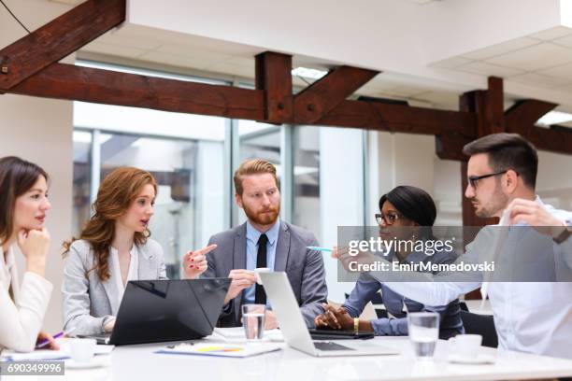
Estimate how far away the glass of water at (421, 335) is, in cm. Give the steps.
Edge pixels: (423, 312), (423, 357)
Real size: about 12.5 cm
Size in the image = 357 - 312 = 45 px
Focal length: about 700 px
Depth = focal length * real size / size in the image = 700 * 12.5 / 45 = 194.4 cm
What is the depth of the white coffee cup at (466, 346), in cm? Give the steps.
Edge pixels: (451, 345), (481, 345)
Real size: about 8.2 cm
Size in the image = 481 - 451 = 30 px
Depth = focal length * real size / size in the image = 700 * 8.2 / 30 = 191.3 cm
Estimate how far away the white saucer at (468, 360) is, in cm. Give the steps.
Edge pixels: (447, 361), (494, 359)
Real size: about 12.7 cm
Size in the image = sqrt((494 - 447)^2 + (361 - 359)^2) = 47 px
Depth = focal length * real size / size in the image = 700 * 12.7 / 47 = 189.1 cm
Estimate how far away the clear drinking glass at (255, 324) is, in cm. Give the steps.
Edge pixels: (253, 303), (253, 340)
Real size: about 12.6 cm
Size in the image = 340 - 303 = 37 px
Depth = focal length * real size / size in the image = 700 * 12.6 / 37 = 238.4 cm
